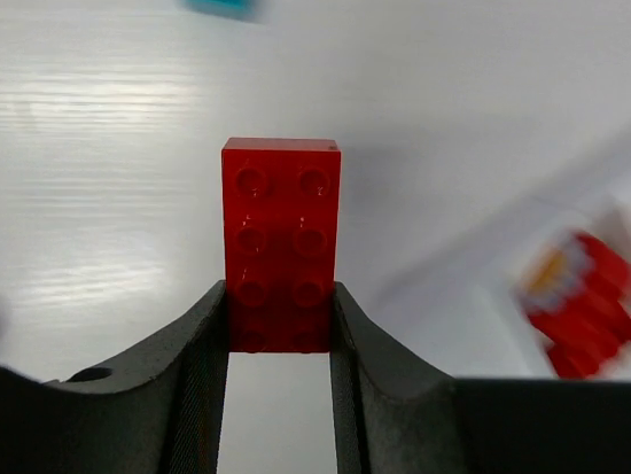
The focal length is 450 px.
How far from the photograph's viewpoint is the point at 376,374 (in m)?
0.075

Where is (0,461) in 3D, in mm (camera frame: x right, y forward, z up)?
(-27, 37, -19)

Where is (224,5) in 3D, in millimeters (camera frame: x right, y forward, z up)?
(-48, 235, 123)

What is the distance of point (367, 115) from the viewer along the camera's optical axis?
0.263 metres

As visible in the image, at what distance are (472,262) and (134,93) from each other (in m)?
0.224

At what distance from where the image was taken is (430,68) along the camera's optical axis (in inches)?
10.40

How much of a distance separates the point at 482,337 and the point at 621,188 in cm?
13.5

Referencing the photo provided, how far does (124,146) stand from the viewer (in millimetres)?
240

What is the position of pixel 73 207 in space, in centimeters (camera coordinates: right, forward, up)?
(-13.4, 24.2, 1.6)

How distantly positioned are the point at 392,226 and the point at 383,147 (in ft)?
0.159

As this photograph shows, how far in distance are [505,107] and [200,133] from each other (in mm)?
184

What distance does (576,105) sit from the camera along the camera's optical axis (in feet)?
0.934

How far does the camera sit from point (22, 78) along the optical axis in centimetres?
22.4

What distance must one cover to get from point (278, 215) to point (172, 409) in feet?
0.204

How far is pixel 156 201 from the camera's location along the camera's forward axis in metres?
0.250

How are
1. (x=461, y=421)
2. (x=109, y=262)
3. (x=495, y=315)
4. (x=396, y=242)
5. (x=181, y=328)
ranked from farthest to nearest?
(x=495, y=315) → (x=396, y=242) → (x=109, y=262) → (x=181, y=328) → (x=461, y=421)

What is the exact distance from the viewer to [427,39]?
260 millimetres

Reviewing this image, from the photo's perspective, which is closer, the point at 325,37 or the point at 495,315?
the point at 325,37

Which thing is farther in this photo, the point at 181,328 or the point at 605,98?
the point at 605,98

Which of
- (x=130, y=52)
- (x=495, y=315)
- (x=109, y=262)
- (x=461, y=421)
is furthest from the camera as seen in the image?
(x=495, y=315)

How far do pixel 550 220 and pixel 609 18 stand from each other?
5.03 inches

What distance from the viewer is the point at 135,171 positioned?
24.4 cm

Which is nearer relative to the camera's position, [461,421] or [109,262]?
[461,421]
